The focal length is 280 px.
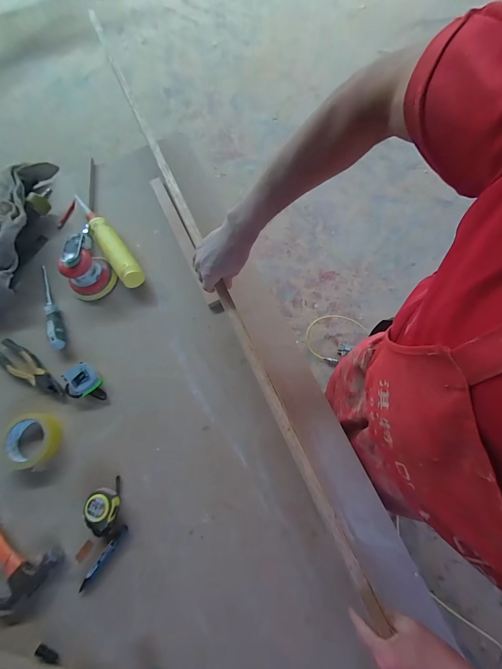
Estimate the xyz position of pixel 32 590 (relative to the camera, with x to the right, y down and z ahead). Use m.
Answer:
(-0.362, 0.425, 0.467)

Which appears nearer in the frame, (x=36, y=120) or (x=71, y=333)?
(x=71, y=333)

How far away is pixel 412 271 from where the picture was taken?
150.7 cm

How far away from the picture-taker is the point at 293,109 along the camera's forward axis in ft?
6.952

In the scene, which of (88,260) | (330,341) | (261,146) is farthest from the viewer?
(261,146)

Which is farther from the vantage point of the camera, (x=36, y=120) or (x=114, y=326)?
(x=36, y=120)

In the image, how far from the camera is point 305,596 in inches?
18.15

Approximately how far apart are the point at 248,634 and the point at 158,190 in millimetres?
949

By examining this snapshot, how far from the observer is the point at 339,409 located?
2.117ft

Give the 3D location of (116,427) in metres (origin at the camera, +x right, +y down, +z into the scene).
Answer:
(-0.270, 0.187, 0.567)

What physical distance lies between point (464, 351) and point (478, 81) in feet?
0.594

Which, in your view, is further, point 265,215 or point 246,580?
point 246,580

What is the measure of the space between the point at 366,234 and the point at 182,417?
4.905 ft

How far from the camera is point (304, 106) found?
211.1 centimetres

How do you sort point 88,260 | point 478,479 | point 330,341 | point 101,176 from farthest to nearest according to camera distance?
point 330,341
point 101,176
point 88,260
point 478,479

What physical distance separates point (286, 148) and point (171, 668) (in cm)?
76.8

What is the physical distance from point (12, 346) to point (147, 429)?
35.7cm

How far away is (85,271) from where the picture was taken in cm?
62.8

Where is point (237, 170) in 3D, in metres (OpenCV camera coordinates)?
(-0.088, -1.064, 1.830)

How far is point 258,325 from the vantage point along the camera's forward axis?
2.056 feet

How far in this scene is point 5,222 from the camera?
627 mm

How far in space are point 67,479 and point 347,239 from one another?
5.312 feet

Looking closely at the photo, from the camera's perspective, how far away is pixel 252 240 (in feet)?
1.473
